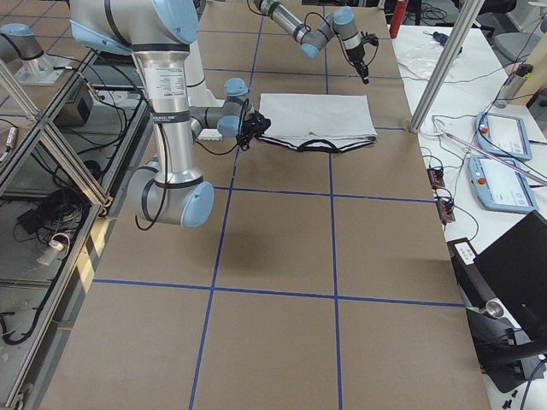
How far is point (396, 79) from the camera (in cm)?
168.2
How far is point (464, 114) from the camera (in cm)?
167.9
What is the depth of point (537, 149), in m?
1.528
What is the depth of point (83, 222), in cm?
198.9
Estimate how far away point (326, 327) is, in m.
0.955
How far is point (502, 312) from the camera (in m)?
1.044
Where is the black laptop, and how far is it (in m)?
(503, 289), 0.937 m
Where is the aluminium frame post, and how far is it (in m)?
(470, 14), 1.013 m
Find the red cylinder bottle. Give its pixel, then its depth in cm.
(400, 13), 199.6 cm
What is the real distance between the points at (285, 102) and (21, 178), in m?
1.931
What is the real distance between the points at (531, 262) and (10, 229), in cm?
258.1
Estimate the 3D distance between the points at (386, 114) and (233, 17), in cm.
124.8
